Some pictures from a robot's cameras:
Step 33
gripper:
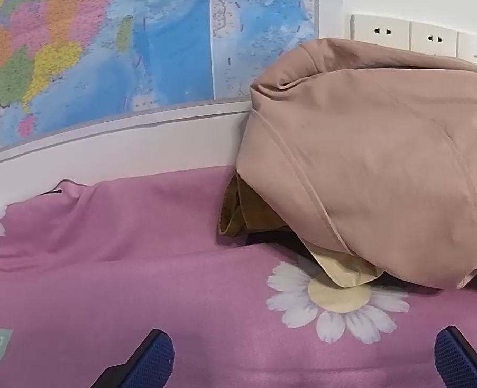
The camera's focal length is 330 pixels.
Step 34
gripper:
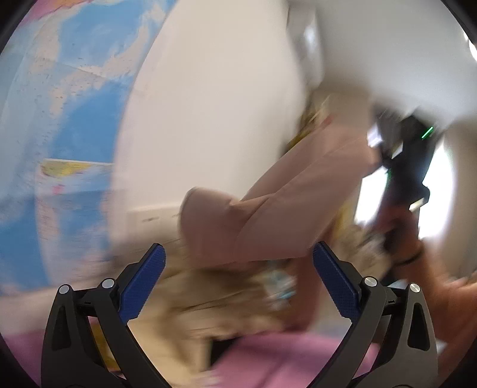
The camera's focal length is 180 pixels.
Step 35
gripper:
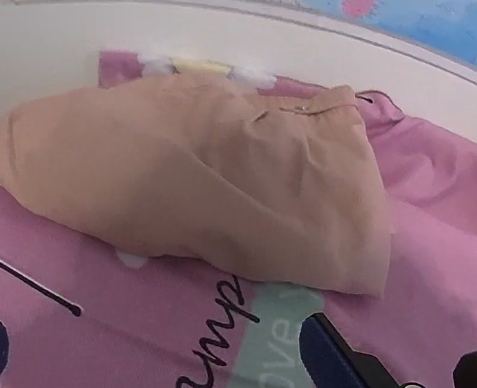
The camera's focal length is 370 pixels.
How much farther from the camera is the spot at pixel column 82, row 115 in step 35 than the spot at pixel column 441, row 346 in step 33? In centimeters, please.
14.3 cm
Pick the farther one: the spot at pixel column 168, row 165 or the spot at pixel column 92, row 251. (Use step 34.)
the spot at pixel column 168, row 165
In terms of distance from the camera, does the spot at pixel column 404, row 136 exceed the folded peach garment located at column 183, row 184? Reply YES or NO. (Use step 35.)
YES
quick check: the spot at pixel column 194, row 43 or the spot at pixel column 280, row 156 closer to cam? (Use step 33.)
the spot at pixel column 280, row 156
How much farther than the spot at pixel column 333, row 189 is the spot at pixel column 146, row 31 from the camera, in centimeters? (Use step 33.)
7.5 cm
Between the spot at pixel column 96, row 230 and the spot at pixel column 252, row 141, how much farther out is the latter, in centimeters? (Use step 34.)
44.8 cm
